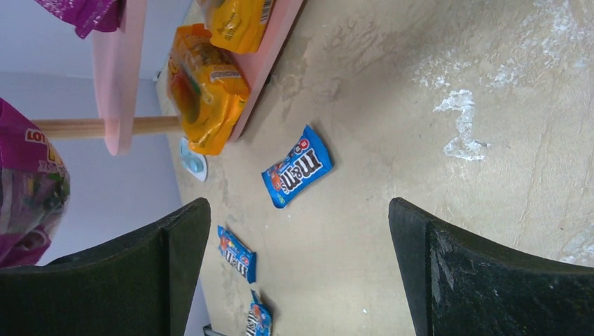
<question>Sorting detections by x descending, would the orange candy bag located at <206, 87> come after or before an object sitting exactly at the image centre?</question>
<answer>after</answer>
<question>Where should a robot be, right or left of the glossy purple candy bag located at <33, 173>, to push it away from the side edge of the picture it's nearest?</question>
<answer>left</answer>
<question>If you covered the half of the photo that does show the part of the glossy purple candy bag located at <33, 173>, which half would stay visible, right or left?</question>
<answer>right</answer>
